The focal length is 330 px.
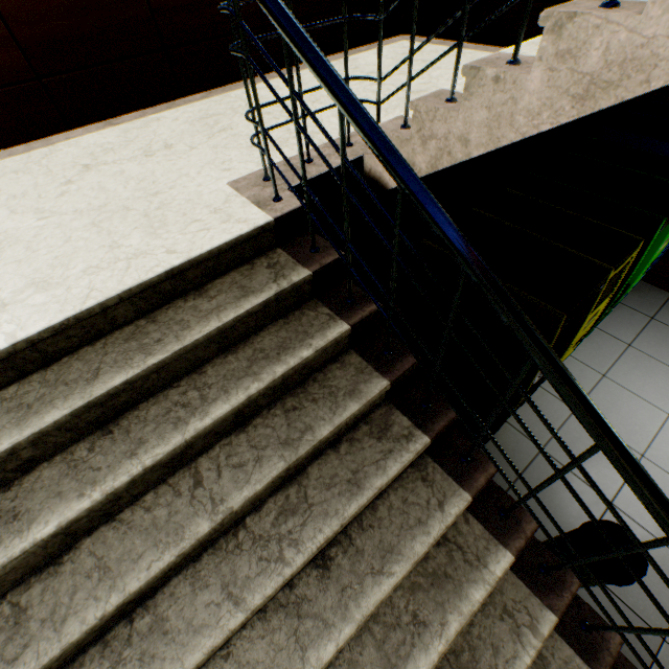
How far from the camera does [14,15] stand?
2297 mm

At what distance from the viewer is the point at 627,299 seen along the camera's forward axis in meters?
3.50

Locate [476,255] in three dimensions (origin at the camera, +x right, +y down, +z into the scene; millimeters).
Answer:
(426, -237, 1005)

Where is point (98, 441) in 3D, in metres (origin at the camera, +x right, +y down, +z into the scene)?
(-0.97, 0.44, 1.38)

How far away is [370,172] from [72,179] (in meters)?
1.95

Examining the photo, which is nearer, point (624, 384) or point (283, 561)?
point (283, 561)

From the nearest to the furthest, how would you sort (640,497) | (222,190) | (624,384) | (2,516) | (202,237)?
(640,497) → (2,516) → (202,237) → (222,190) → (624,384)

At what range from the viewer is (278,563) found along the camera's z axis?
1360 mm

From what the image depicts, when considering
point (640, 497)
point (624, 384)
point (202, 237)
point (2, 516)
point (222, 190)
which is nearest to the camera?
point (640, 497)

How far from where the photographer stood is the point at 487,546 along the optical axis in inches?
64.6

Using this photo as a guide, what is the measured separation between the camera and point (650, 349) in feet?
10.1

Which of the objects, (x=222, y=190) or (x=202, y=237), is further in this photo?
(x=222, y=190)

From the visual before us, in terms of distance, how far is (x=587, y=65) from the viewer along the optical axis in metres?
1.11

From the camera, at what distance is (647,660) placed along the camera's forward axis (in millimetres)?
1841

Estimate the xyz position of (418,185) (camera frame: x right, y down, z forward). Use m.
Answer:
(0.26, -0.45, 1.02)

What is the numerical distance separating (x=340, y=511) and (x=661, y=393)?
10.0ft

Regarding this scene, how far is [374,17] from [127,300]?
1.84 metres

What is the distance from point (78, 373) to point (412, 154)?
76.1 inches

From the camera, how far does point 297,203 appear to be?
180 cm

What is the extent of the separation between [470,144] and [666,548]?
109 inches

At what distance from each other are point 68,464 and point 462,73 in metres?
2.28

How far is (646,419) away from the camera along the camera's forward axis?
2.68 meters
